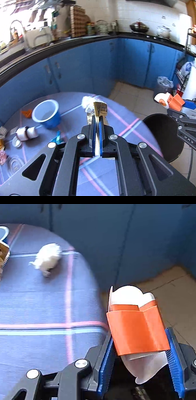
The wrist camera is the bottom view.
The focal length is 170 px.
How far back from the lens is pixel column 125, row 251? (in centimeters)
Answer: 83.1 centimeters.
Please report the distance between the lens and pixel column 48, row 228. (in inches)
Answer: 20.9 inches.
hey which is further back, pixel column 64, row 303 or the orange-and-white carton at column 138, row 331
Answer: Pixel column 64, row 303.
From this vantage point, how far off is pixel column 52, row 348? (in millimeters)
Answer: 203 millimeters.
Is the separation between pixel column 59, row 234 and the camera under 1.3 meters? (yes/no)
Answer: Yes.
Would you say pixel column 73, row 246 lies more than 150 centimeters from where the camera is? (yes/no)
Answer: No.
